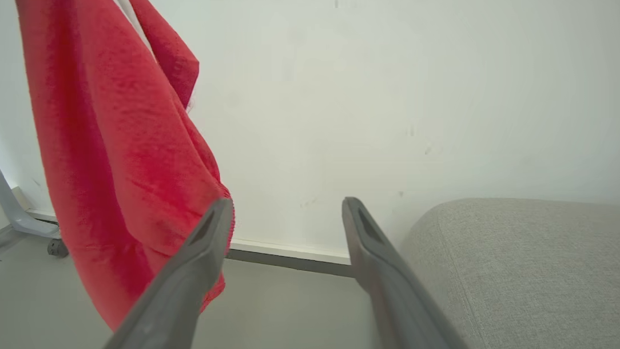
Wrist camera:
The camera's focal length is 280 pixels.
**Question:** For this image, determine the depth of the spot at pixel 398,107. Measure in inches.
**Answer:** Looks like 20.0 inches.

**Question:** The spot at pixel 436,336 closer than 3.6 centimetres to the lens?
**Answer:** No

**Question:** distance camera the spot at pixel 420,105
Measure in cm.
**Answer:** Close to 50.0 centimetres.

